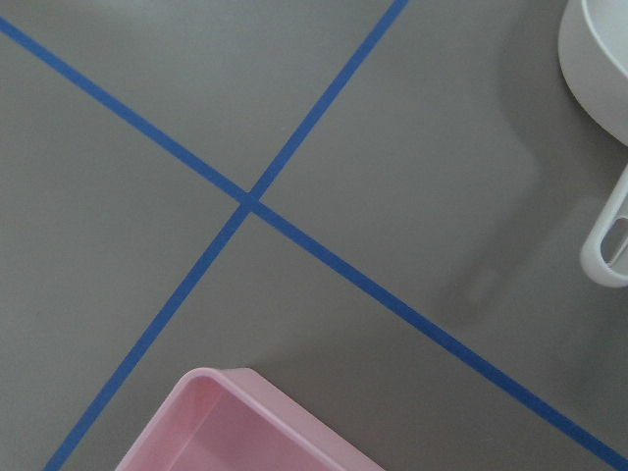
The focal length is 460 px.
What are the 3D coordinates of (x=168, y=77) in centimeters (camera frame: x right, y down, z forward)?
(-12.1, -13.3, 37.7)

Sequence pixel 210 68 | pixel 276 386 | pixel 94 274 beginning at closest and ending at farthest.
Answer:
pixel 276 386
pixel 94 274
pixel 210 68

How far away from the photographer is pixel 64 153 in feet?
1.21

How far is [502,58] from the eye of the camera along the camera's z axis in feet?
1.20

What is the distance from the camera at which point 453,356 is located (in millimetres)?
329

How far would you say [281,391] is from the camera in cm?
32.9

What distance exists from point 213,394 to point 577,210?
29.8 cm

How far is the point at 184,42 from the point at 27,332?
0.26 m

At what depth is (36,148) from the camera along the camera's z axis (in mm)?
372

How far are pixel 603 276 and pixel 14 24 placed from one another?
488 mm

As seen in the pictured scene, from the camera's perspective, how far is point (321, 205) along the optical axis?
0.35 metres

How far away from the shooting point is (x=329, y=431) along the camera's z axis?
0.32 m

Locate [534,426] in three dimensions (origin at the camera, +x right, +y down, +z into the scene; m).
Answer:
(0.153, 0.131, 0.318)

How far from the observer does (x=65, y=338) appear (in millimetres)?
345

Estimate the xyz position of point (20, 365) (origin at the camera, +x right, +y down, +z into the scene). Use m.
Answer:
(-0.222, 0.096, 0.343)

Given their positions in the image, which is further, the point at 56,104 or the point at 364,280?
the point at 56,104

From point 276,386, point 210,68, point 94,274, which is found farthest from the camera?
point 210,68

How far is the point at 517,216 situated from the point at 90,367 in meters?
0.34

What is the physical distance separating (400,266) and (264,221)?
10.9 cm

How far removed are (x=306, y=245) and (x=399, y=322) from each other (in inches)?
3.52

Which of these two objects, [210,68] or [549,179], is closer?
[549,179]

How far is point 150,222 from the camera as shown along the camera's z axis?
1.170ft

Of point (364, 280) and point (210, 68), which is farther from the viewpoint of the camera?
point (210, 68)
